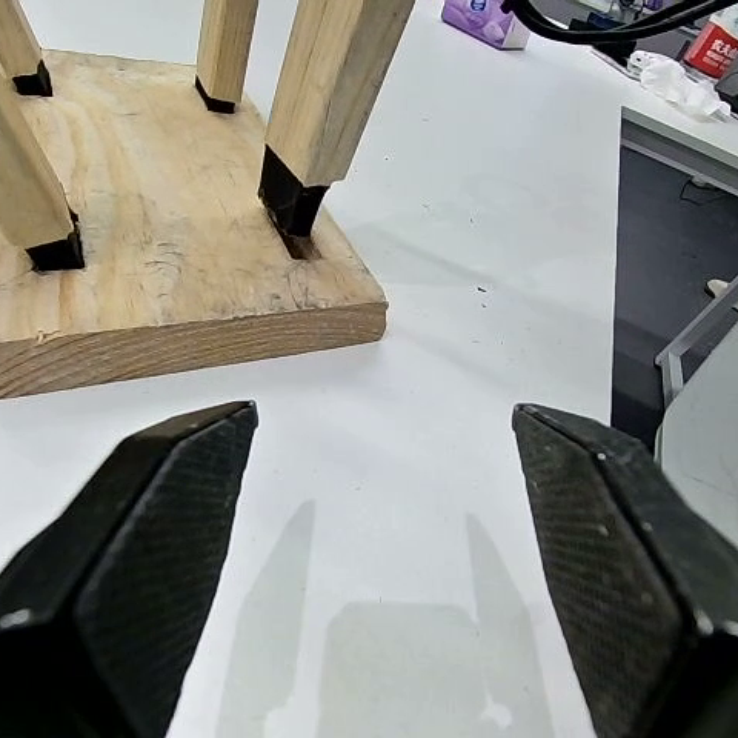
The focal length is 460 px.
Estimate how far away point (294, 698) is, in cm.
11.7
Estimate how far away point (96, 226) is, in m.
0.17
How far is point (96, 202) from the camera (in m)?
0.18
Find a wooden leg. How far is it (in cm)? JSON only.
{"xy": [342, 39], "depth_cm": 14.4}
